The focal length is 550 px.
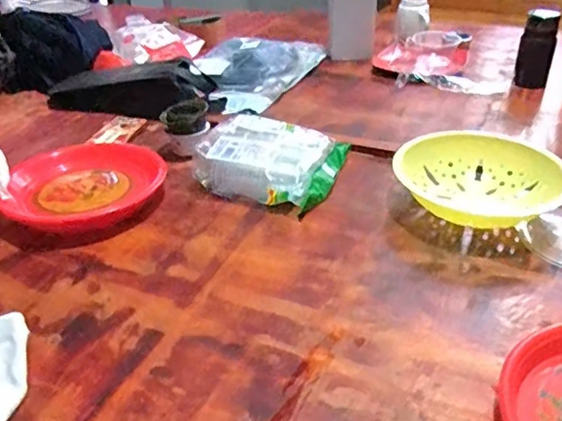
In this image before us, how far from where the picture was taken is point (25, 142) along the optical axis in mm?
1089

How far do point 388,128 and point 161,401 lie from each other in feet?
2.246

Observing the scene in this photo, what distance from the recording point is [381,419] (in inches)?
21.23

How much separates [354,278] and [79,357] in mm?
348

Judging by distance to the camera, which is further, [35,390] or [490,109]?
[490,109]

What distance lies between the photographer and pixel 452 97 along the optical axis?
45.68 inches

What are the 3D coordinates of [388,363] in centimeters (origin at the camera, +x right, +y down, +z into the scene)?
(11.8, 16.8, 59.9)

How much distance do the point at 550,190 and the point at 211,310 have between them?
0.547 m

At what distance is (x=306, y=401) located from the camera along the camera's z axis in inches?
22.01

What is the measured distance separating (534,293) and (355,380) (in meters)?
0.266

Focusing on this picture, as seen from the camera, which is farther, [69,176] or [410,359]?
[69,176]

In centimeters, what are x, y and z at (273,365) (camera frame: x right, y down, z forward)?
(-0.9, 17.0, 59.9)

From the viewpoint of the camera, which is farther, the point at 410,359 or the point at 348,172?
the point at 348,172

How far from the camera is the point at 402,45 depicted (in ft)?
4.318

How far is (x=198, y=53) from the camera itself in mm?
1328

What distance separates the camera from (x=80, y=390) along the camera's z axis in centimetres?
58.4

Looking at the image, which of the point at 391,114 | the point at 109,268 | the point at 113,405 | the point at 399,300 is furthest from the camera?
the point at 391,114

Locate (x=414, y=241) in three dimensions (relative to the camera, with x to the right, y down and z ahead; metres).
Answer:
(0.190, 0.044, 0.780)

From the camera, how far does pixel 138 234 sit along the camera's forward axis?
0.808 m

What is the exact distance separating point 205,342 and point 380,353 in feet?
0.655

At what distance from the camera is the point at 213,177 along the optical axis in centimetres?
87.4

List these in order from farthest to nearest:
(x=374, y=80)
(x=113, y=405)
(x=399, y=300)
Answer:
(x=374, y=80), (x=399, y=300), (x=113, y=405)

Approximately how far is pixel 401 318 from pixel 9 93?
1.115 metres
